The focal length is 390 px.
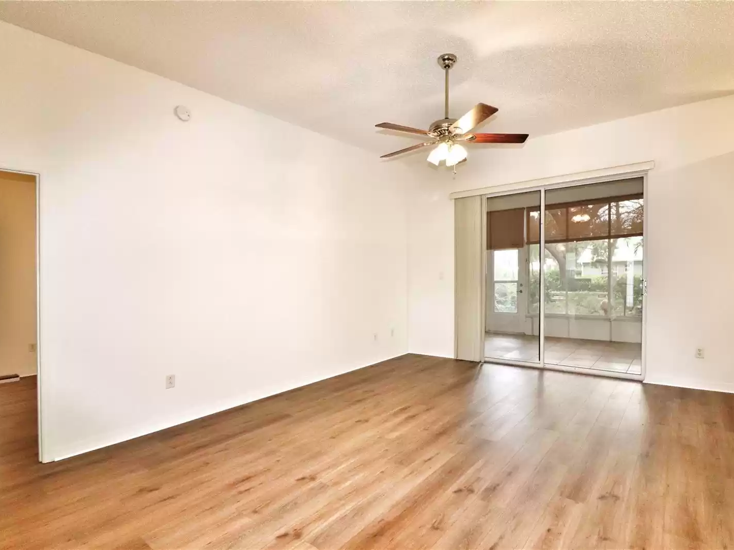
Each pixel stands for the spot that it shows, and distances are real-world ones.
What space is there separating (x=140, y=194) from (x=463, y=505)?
329cm

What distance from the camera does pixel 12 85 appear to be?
2.71 meters

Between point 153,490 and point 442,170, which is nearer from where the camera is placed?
point 153,490

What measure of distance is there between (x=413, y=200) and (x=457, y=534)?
16.5 feet

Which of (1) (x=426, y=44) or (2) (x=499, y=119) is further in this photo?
(2) (x=499, y=119)

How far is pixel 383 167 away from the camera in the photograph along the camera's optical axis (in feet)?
19.2

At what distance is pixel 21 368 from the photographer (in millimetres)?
5239

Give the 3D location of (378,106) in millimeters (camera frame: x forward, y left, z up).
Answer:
(3999, -126, 1724)

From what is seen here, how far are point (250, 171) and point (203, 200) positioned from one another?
62 cm

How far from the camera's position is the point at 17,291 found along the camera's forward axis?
524 cm

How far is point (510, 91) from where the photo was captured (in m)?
3.69

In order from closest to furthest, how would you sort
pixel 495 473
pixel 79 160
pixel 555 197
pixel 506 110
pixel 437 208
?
pixel 495 473, pixel 79 160, pixel 506 110, pixel 555 197, pixel 437 208

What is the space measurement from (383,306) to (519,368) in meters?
2.08

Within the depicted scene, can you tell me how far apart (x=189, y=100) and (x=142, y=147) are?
2.14 ft

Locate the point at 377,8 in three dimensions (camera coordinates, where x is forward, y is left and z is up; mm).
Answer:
(2527, -73, 1718)

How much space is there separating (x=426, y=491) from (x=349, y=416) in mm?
1373

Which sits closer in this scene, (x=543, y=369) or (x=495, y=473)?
(x=495, y=473)

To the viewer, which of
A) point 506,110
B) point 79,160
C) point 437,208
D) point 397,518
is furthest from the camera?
point 437,208

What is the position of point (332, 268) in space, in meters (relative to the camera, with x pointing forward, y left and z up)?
(5.00, 0.43, 0.09)

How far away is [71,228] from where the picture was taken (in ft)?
9.59

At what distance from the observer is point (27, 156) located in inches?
108

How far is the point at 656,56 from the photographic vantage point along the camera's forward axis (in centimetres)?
307

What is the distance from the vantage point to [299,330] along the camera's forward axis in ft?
15.0
